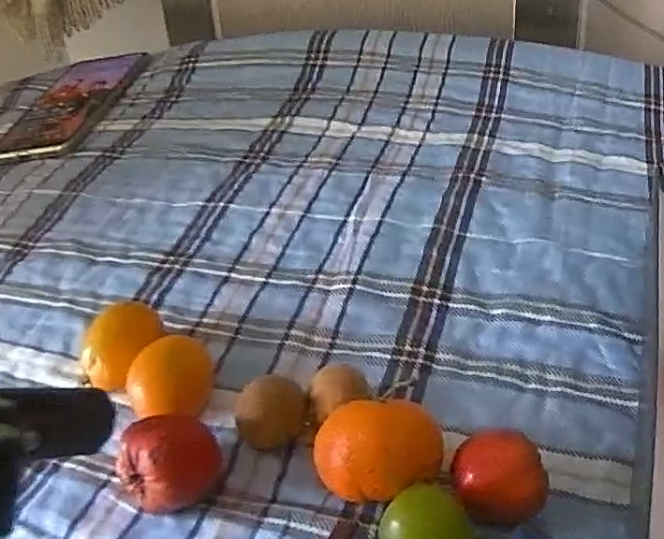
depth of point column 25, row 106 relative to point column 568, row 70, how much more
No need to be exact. 109 mm.
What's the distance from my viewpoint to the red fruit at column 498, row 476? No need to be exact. 189 mm.
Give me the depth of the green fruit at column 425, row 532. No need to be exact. 180 mm.
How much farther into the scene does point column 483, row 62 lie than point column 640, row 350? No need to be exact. 194 mm.
